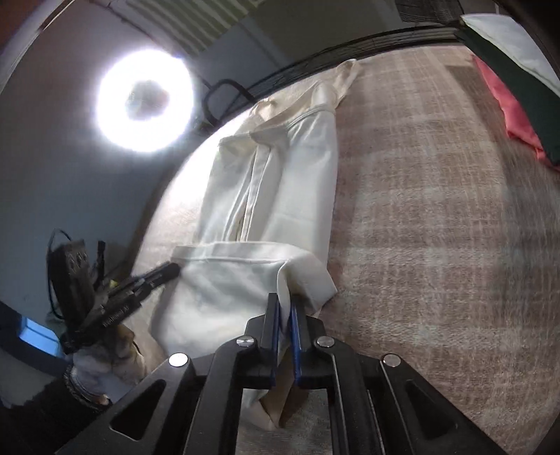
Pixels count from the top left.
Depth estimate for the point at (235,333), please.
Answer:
0.147 m
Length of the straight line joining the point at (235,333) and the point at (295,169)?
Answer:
0.140 m
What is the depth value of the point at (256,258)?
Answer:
0.161 m
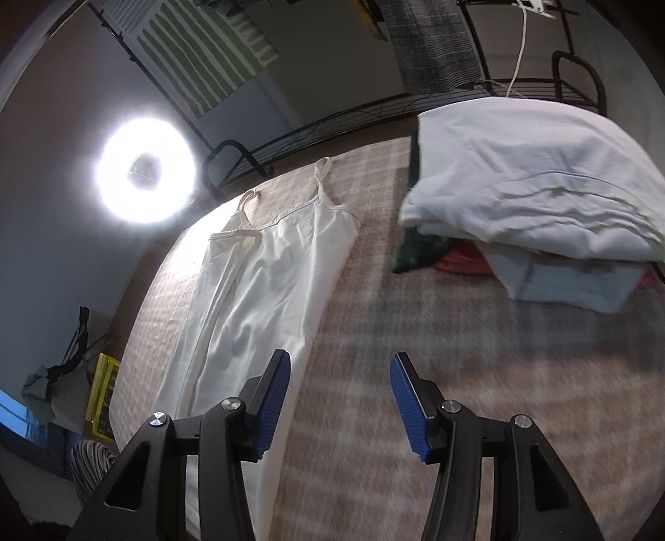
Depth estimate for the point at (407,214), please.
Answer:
0.141 m
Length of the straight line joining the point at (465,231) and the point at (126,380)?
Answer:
0.687 m
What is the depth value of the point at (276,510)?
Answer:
0.132 m
